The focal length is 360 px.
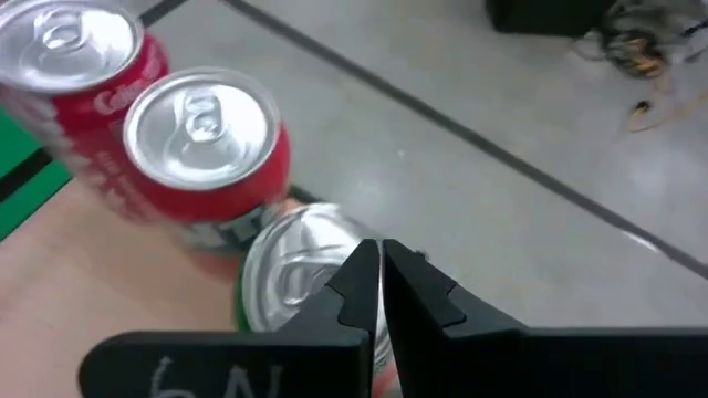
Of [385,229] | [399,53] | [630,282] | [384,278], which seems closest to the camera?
[384,278]

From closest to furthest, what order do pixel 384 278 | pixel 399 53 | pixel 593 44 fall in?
pixel 384 278 → pixel 399 53 → pixel 593 44

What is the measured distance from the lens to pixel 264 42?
1.61m

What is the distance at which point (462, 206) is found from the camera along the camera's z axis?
1.45 meters

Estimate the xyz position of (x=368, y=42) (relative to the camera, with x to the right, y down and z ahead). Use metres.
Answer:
(0.081, -0.744, 1.739)

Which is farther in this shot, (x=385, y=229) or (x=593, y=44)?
(x=593, y=44)

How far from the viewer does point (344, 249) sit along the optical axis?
12.3 centimetres

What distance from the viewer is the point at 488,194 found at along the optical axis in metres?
1.50

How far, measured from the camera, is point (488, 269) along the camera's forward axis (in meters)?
1.35

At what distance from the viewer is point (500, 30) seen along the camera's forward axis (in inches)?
77.44

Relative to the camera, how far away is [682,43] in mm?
2222

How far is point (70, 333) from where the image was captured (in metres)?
0.20

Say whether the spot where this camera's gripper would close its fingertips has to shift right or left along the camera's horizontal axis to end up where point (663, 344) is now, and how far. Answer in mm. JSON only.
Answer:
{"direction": "right", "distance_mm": 20}

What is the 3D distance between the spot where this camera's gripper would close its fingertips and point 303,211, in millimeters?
38

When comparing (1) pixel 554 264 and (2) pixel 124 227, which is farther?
(1) pixel 554 264

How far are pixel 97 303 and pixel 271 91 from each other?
1404 mm

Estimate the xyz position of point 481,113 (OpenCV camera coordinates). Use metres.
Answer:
(0.608, -0.389, 1.686)

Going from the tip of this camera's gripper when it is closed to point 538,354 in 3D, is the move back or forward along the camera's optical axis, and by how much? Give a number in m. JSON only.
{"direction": "back", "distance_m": 0.074}

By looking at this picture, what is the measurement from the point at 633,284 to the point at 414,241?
95.0cm

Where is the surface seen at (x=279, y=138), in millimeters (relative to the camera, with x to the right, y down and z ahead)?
(-28, -22, 140)

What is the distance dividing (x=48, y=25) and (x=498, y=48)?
6.949 ft

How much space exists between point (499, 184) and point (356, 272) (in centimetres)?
158.6

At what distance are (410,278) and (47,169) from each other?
0.25 meters

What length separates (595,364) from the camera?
3.5 cm

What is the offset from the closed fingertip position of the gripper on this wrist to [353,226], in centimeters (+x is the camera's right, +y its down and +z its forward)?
(-1.0, -0.8, 2.1)

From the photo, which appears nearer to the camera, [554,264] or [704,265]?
[554,264]

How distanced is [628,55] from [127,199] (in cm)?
270.5
